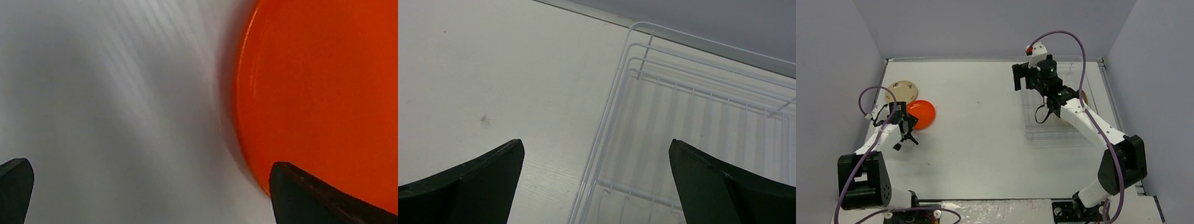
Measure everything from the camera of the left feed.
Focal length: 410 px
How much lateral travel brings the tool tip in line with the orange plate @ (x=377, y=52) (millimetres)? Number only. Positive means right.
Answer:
+103
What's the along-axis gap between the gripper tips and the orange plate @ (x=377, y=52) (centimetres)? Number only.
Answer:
6.2
